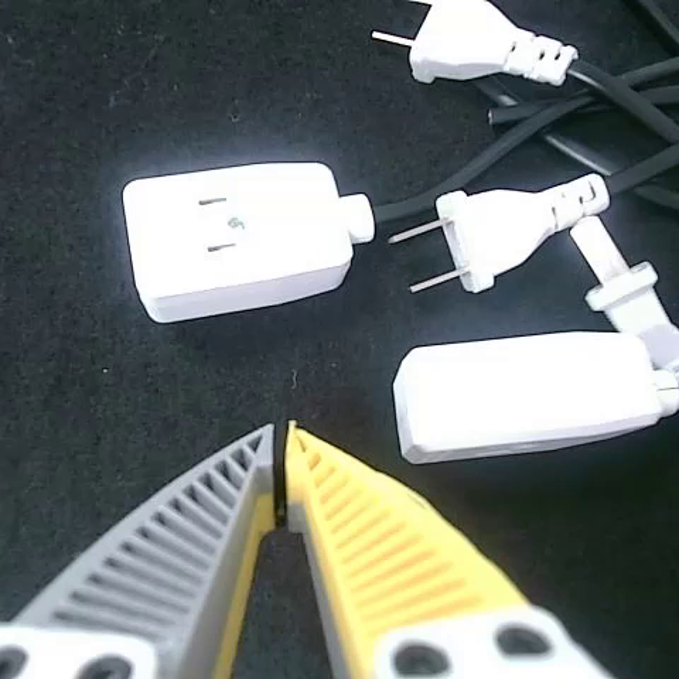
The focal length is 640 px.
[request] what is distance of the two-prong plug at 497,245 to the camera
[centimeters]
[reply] roughly 14.9 cm
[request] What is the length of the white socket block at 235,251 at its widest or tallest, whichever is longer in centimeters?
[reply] roughly 5.6 cm
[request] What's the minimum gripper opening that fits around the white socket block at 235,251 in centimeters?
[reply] roughly 3.3 cm
